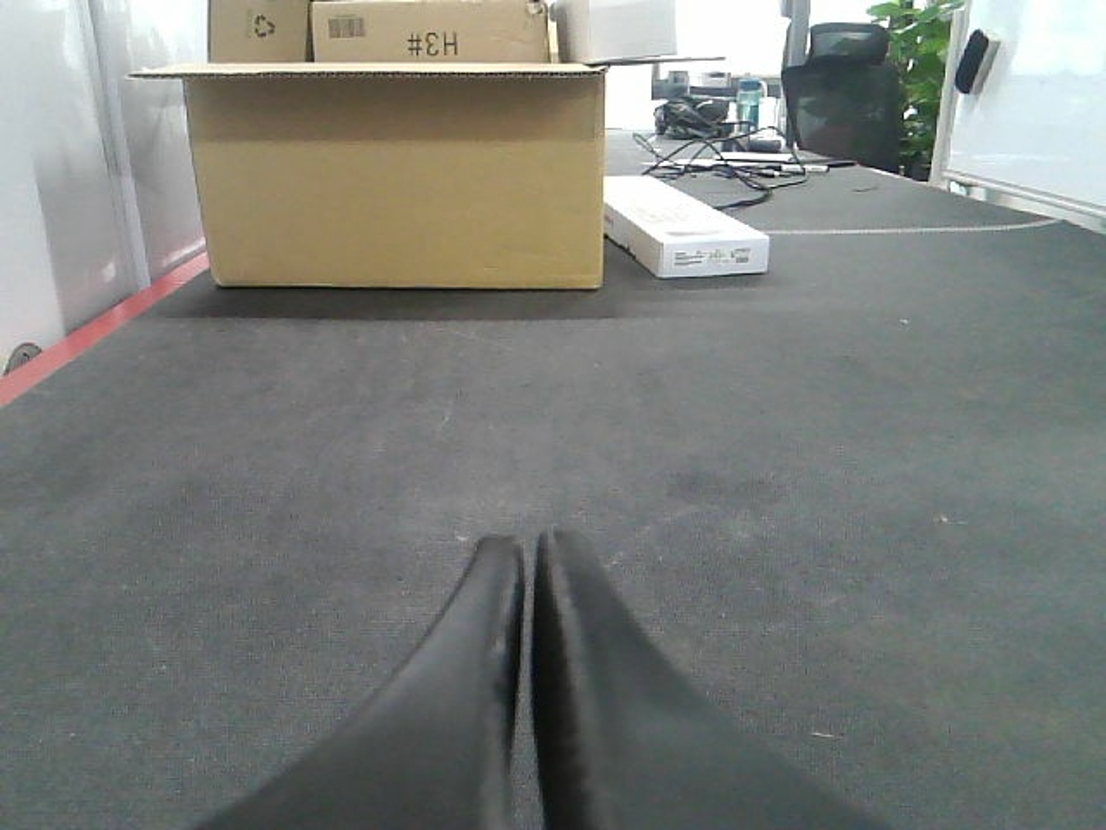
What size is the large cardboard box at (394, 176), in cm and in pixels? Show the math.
True size: about 44.0 cm
Edge pixels: (196, 176), (602, 176)
Size in the image = 602 - 196 = 406 px
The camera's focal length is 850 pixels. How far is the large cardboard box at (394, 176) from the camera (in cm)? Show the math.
Distance from the camera = focal length * true size / size in the image = 850 * 44.0 / 406 = 92.1 cm
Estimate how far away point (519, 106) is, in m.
0.891
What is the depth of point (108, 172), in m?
0.984
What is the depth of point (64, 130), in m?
0.891
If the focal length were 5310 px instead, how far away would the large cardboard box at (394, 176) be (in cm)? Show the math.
Distance from the camera = focal length * true size / size in the image = 5310 * 44.0 / 406 = 575.5 cm
